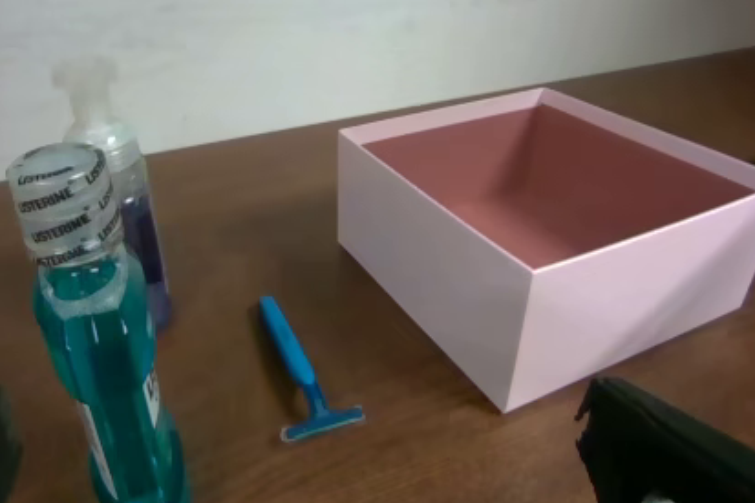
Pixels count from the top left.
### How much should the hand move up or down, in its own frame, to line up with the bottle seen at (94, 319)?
4.5 cm down

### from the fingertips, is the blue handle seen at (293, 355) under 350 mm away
yes

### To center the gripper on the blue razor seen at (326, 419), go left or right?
right

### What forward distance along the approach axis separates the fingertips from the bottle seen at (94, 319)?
8.2 cm

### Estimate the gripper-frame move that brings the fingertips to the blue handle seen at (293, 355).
0.6 cm left, 15.1 cm down, 18.9 cm forward

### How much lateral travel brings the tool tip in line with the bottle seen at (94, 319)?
6.7 cm left

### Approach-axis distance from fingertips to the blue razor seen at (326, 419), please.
15.5 cm

